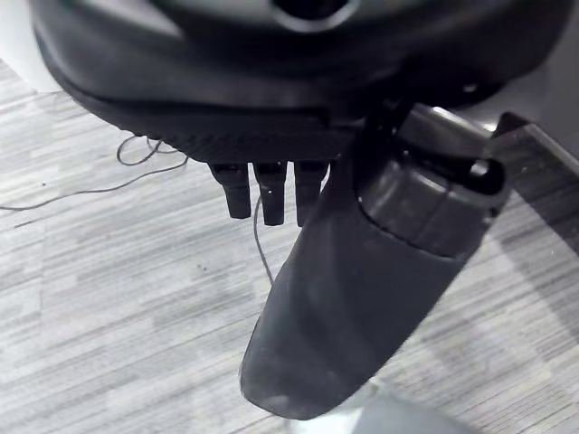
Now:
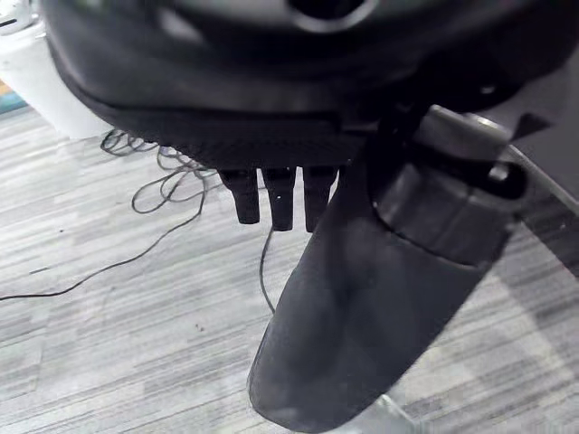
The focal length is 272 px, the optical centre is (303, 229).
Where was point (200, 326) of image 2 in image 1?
[203, 267]
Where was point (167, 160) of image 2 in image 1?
hidden
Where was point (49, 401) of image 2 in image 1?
[55, 342]
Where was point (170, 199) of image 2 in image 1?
[158, 150]
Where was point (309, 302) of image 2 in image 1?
on the gripper
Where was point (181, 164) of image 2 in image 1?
hidden
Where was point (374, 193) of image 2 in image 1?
on the gripper
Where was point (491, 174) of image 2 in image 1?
on the gripper
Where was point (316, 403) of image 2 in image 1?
on the gripper
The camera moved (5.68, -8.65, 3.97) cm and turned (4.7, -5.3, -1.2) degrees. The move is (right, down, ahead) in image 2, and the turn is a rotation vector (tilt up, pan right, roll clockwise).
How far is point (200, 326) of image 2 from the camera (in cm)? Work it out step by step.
Match in image 1: (203, 267)
Lens distortion: small
With the camera's turn undone = (203, 267) rotated by (-4.7, 5.3, 1.2) degrees = (229, 287)
Shift in y = 287 - 326 = -39 px
Pixels from centre = 287 - 229 = 58 px
Depth = (focal length × move down - pixels from centre × move ahead) / shift = (272 × (-8.65) - 58 × 3.97) / (-39) = (-2352.8 - 230.26) / (-39) = -2583.06 / (-39) = 66.2 cm
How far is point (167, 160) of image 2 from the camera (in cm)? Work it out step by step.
Match in image 1: hidden, so can't triangulate
Estimated depth ≈ 104.3 cm
